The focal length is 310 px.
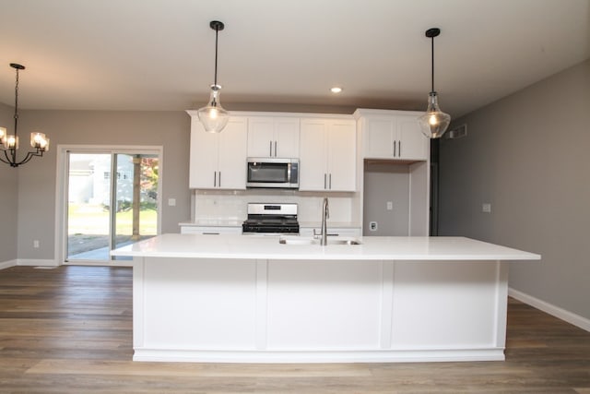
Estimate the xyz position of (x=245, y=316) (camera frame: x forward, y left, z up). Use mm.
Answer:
(2143, 341, -828)

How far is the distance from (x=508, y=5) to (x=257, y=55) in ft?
6.42

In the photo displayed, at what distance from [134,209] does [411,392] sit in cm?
453

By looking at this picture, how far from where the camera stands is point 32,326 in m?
2.68

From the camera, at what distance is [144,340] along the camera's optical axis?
7.04ft

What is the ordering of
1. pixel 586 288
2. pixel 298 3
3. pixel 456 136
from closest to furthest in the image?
pixel 298 3
pixel 586 288
pixel 456 136

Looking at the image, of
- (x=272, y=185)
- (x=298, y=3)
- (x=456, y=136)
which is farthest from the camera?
(x=456, y=136)

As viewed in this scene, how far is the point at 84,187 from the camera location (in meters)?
4.91

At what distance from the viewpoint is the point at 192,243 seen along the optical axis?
7.13 ft

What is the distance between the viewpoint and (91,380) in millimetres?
1938

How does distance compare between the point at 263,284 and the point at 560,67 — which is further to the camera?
the point at 560,67

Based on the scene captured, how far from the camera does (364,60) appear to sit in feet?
9.69

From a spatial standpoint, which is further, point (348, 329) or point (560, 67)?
point (560, 67)

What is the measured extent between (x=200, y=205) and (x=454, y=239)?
10.5ft

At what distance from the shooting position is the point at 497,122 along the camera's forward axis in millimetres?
3947

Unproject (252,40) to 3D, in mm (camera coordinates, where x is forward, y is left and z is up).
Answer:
(2600, 360, 1314)

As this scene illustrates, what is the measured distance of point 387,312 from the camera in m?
2.17

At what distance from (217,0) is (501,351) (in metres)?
3.18

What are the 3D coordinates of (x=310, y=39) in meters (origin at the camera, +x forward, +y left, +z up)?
(2.57, -0.13, 1.31)

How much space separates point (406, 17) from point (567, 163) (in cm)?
221

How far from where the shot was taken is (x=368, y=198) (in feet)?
14.6

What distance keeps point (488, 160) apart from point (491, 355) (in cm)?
272

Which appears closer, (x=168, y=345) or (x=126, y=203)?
(x=168, y=345)
